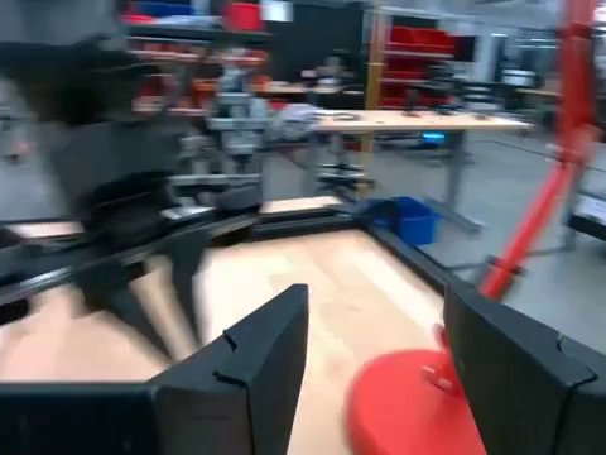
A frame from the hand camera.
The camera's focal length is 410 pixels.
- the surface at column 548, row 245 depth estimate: 2619 millimetres
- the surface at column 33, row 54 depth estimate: 218 millimetres
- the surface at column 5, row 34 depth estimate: 218 millimetres
